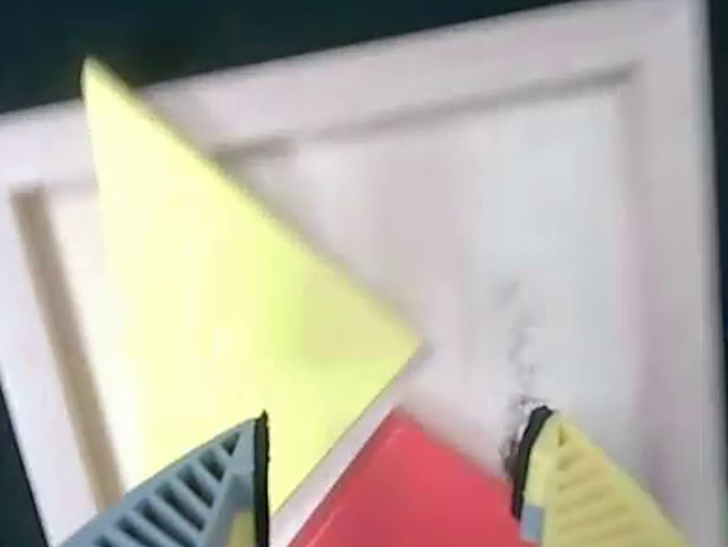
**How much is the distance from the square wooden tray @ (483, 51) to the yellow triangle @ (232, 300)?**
approx 6.2 cm

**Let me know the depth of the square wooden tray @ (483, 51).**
14.9 cm.

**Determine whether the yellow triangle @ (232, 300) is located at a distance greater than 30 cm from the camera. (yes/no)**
no

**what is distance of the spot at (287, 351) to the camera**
Its depth is about 15.6 cm.

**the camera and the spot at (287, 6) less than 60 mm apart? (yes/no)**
no

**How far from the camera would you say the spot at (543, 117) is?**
About 15.8 cm.

